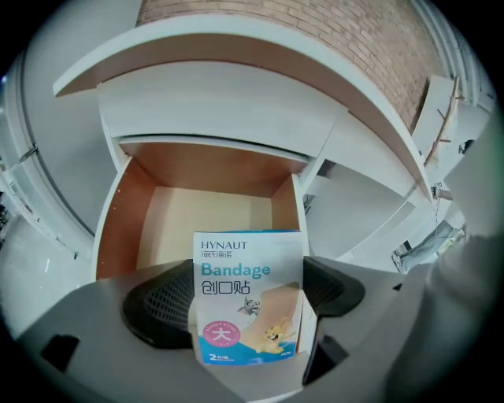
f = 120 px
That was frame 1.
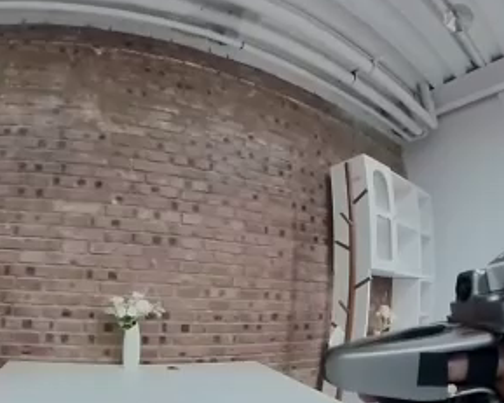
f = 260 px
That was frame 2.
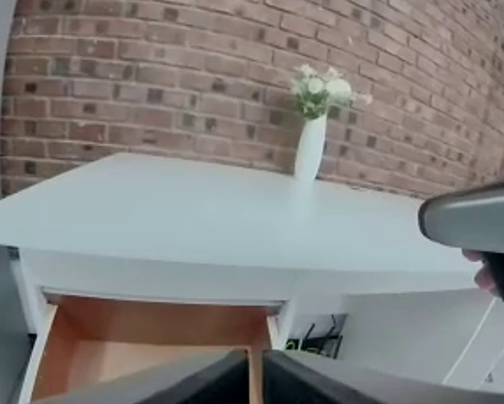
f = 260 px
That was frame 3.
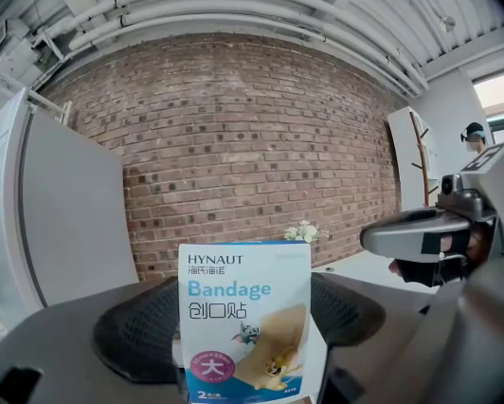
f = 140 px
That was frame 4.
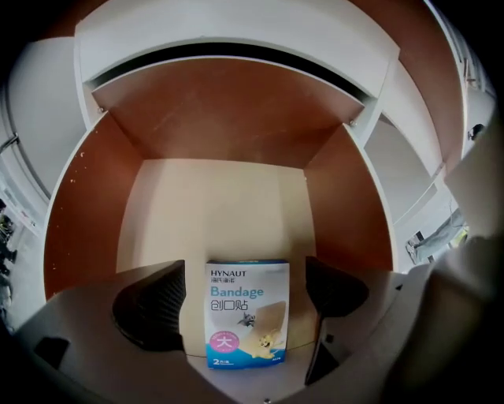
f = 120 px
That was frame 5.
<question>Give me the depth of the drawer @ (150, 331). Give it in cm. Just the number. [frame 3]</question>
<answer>33.5</answer>
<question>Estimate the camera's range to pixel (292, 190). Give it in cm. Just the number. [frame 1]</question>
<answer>18.5</answer>
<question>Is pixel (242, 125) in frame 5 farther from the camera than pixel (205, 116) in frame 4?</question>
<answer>No.</answer>
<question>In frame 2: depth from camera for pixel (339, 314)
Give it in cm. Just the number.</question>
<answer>158.5</answer>
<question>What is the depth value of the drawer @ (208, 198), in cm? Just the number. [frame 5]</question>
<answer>15.0</answer>
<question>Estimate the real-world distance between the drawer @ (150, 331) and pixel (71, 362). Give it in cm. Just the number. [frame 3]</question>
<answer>12.8</answer>
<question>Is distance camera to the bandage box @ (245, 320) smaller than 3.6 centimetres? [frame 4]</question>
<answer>No.</answer>
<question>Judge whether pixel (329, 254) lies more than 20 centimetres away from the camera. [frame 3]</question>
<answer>Yes.</answer>
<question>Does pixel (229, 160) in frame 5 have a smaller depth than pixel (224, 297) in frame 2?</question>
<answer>Yes.</answer>
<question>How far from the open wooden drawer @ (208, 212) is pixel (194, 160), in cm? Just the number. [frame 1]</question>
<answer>10.4</answer>
